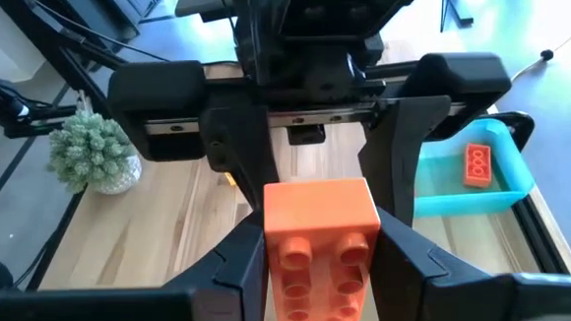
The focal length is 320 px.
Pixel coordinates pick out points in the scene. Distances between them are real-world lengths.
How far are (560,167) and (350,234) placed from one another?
1741 millimetres

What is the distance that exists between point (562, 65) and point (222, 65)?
193.4cm

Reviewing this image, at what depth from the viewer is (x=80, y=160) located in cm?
49.4

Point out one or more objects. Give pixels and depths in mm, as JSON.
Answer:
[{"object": "red block", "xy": [475, 161], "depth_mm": 474}]

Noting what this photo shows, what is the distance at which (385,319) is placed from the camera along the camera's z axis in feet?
0.265

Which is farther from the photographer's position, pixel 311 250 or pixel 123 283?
pixel 123 283

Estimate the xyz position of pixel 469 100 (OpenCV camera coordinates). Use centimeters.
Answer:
(9.8, -3.2, 17.1)

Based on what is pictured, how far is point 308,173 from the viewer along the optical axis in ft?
1.791

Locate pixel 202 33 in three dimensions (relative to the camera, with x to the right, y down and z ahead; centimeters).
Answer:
(-64.2, -97.5, 247.6)

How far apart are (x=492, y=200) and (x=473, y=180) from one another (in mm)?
51

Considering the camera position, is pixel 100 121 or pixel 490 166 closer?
pixel 490 166

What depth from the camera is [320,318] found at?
116mm

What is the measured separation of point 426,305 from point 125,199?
612 millimetres

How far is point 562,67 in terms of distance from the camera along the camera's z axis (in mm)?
1730

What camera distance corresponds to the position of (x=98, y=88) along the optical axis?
64.2 cm

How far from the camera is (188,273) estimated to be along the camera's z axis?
64mm

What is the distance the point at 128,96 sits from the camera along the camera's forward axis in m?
0.157

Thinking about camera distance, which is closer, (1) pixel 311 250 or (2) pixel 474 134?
(1) pixel 311 250
